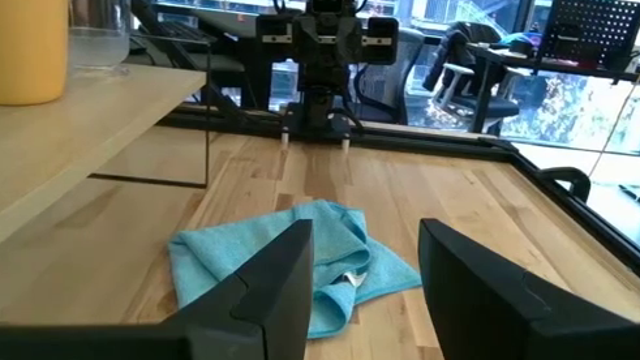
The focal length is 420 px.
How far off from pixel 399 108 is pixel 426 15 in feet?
4.217

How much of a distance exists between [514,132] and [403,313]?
4040mm

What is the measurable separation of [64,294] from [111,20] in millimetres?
245

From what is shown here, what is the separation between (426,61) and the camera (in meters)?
3.691

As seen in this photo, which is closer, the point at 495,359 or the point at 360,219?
the point at 495,359

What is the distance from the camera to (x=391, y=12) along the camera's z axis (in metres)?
3.668

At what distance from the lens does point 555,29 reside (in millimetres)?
2152

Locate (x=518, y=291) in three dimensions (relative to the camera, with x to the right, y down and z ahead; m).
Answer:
(0.032, 0.018, 0.067)

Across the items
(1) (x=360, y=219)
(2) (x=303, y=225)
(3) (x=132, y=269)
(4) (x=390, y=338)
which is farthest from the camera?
(1) (x=360, y=219)

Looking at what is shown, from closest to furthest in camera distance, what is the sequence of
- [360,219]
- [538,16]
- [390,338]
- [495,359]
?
[495,359] → [390,338] → [360,219] → [538,16]

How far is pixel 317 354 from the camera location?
31.8cm

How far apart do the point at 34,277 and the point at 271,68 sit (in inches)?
32.51

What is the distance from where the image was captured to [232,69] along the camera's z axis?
3.444 feet

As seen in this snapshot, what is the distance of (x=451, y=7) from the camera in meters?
3.639

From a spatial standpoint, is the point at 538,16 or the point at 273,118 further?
the point at 538,16

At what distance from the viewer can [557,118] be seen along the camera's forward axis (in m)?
3.872

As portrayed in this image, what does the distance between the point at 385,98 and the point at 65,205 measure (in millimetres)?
2686

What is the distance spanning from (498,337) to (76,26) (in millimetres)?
428

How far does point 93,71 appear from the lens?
0.425 meters

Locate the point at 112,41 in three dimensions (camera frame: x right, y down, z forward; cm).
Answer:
(-19.7, -13.2, 40.3)

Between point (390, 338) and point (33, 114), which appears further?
point (390, 338)

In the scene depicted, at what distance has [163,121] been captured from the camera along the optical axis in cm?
74.6

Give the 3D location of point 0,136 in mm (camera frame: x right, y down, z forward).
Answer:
(-185, -25, 248)
